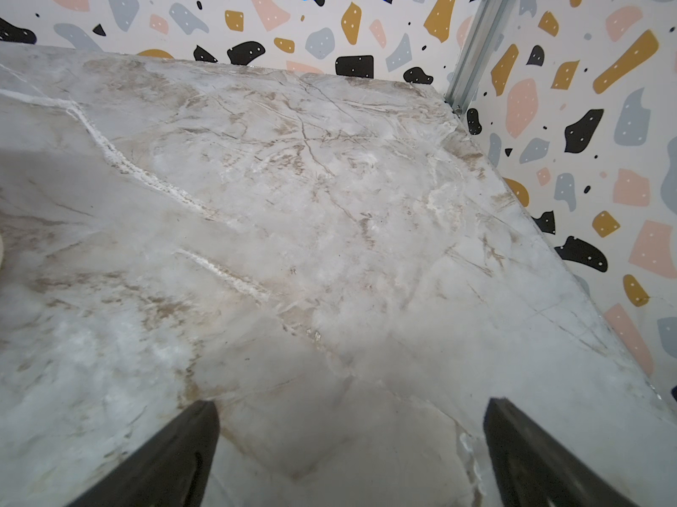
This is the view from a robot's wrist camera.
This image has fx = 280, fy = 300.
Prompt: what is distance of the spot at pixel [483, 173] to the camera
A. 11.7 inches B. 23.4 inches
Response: A

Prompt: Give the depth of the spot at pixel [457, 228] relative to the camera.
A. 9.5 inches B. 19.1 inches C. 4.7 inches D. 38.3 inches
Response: A

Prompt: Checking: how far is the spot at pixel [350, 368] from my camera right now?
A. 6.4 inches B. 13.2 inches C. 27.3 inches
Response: A

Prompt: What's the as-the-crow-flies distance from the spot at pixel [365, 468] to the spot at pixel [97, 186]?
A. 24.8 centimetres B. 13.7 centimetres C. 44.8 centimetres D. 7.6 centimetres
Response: A

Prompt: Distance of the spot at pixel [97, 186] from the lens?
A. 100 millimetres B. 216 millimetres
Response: B

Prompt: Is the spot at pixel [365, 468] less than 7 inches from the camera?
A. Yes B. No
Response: A

